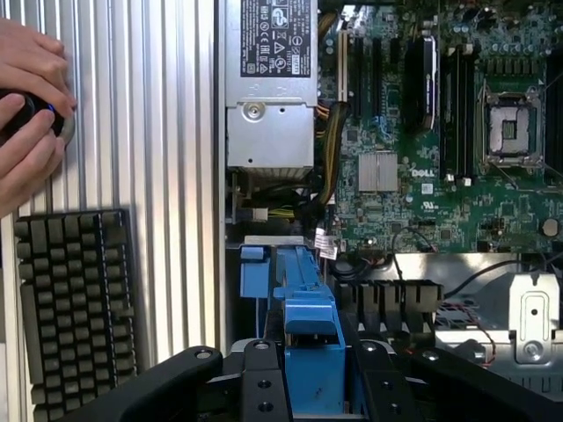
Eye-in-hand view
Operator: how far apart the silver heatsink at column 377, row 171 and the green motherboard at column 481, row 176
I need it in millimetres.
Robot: 125mm.
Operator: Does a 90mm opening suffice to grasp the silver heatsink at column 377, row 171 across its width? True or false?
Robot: True.
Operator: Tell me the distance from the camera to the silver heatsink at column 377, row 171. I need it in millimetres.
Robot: 392mm.
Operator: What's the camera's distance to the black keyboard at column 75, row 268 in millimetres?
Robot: 385mm.
